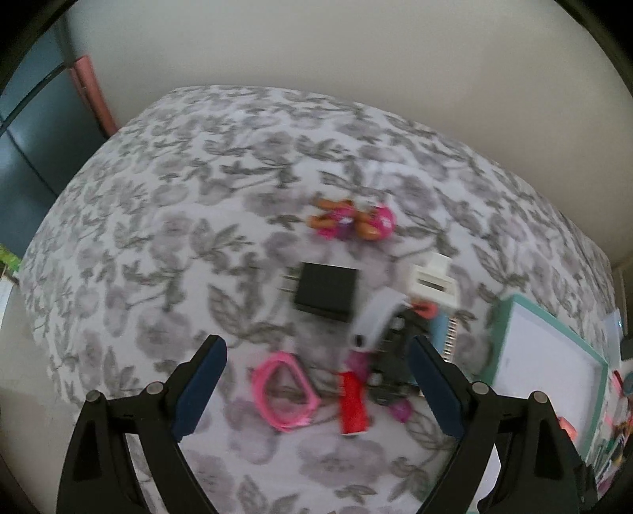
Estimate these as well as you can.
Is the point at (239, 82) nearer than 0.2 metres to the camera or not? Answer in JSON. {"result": false}
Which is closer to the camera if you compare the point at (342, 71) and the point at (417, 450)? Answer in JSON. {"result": "point at (417, 450)"}
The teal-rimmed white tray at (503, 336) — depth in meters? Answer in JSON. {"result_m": 0.176}
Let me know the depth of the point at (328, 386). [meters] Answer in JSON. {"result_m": 0.190}
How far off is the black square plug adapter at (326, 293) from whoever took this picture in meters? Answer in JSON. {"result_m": 0.196}
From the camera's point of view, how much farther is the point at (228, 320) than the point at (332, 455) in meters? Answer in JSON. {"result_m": 0.050}
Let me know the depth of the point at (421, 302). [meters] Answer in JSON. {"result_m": 0.197}
